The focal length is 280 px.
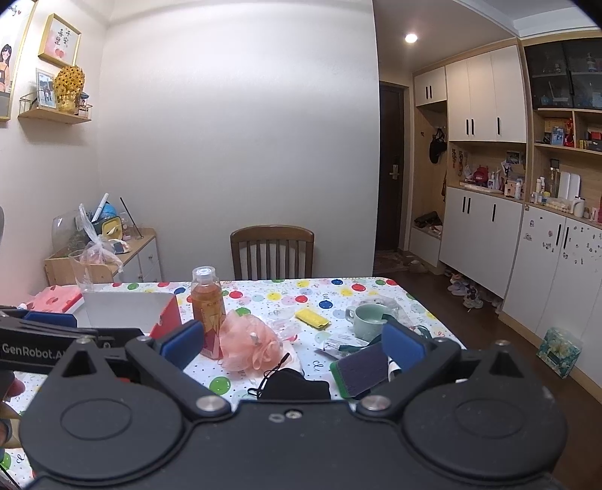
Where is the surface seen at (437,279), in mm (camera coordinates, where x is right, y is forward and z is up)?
(1469, 2658, -226)

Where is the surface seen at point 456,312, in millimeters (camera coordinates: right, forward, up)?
(1354, 2052, -458)

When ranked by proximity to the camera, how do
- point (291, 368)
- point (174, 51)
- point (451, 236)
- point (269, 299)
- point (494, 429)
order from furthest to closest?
point (451, 236) → point (174, 51) → point (269, 299) → point (291, 368) → point (494, 429)

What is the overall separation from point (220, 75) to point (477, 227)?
2.31 m

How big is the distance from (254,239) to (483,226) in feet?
6.33

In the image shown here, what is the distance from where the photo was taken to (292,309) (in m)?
0.74

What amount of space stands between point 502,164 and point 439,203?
3.380 feet

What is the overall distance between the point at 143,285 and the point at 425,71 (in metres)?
3.31

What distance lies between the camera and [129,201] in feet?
4.41

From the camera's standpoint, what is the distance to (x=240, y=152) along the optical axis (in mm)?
1382

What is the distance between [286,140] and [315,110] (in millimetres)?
236

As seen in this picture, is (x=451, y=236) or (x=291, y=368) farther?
(x=451, y=236)

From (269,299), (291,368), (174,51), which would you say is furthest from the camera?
(174,51)

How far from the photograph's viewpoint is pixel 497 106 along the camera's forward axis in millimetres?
1590

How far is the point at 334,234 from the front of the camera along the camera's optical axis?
1.61 metres

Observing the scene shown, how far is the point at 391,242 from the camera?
134.77 inches

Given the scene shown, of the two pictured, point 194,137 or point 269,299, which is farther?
point 194,137

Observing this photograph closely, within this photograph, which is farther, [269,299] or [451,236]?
[451,236]

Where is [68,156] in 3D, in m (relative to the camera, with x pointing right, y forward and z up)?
(-1.079, 0.936, 0.480)

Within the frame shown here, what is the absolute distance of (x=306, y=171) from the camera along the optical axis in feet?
4.83

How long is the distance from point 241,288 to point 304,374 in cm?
42.9

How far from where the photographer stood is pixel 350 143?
1.46 meters

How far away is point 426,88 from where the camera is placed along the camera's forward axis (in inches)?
96.87
